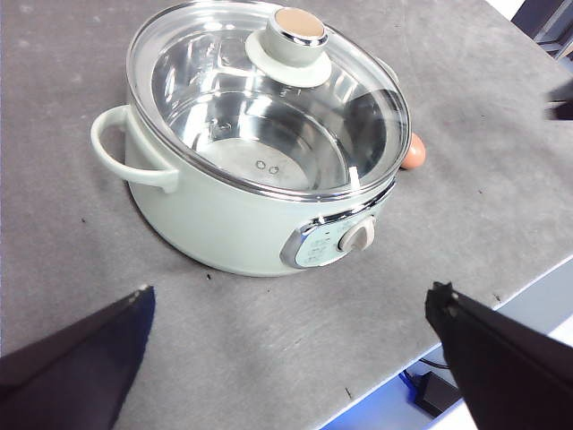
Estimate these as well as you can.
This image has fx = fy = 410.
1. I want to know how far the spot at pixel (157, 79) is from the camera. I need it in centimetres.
33
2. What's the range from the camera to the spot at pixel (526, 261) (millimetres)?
508
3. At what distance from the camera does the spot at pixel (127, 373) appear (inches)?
4
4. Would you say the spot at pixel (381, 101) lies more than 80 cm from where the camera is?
nope
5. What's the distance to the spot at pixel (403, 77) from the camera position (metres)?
0.67
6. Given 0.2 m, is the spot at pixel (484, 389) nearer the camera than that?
yep
